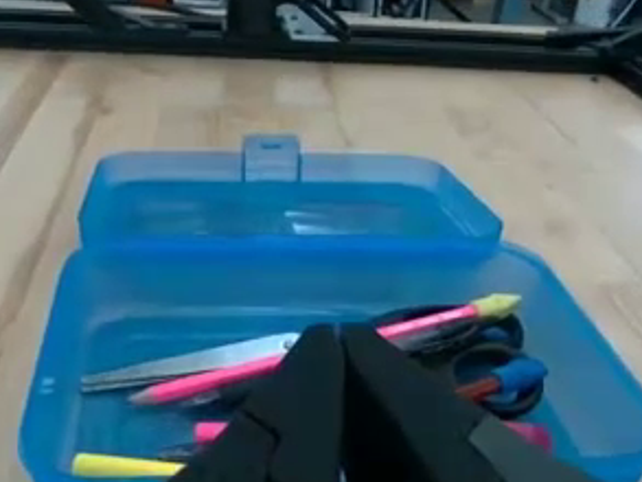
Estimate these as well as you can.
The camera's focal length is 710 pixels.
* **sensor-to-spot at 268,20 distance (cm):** 67.0
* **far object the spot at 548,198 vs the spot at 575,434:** spot at 548,198
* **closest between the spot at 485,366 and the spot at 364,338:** spot at 364,338
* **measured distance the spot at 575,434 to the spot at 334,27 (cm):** 50.0
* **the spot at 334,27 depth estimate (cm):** 68.5
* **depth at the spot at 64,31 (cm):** 63.9
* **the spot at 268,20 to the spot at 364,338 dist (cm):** 61.6
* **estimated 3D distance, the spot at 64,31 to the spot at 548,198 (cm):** 45.1
